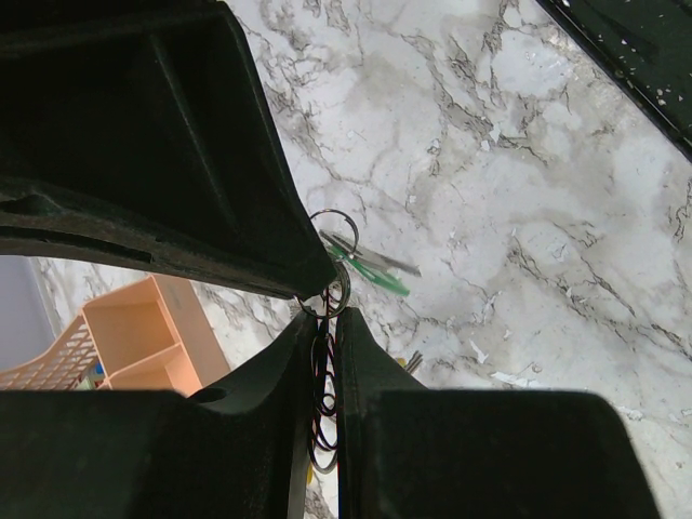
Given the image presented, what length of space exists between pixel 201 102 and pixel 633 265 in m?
0.27

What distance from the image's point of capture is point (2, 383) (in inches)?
18.93

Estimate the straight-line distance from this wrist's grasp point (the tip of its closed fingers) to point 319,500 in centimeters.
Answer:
6.5

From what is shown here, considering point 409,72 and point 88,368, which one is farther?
point 88,368

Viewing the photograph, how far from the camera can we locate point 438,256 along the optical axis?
33.0cm

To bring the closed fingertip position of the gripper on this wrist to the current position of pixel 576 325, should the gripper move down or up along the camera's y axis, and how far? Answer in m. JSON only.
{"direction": "down", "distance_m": 0.022}

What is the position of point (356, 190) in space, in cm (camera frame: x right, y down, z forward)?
(0.5, -6.4, 36.7)

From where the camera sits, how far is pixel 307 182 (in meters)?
0.39

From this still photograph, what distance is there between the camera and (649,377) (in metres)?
0.26

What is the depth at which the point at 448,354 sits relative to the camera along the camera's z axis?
328 mm

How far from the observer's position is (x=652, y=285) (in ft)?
0.85

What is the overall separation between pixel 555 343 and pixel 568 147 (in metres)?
0.13

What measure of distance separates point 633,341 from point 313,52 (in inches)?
13.60

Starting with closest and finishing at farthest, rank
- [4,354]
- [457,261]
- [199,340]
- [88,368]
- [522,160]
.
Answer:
1. [522,160]
2. [457,261]
3. [199,340]
4. [88,368]
5. [4,354]

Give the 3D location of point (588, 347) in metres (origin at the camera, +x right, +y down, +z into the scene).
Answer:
(0.158, 0.055, 0.279)

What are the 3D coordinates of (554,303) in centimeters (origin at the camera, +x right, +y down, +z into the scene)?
(14.0, 2.6, 28.9)

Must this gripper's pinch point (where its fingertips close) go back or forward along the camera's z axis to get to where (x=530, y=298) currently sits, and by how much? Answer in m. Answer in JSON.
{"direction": "forward", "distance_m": 0.147}

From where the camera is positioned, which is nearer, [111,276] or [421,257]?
[421,257]

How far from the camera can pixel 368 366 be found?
9.2 cm

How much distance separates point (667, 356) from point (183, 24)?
0.30 meters

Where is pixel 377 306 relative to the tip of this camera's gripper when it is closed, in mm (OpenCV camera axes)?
(31, 16, 208)

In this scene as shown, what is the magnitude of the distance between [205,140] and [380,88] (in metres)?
0.28

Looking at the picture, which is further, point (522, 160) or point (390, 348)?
point (390, 348)

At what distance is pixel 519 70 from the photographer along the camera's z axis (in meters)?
0.30

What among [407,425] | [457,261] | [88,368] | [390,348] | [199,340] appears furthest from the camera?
[88,368]

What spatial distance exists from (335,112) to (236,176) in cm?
28.5

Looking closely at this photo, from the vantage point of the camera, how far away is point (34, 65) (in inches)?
2.94
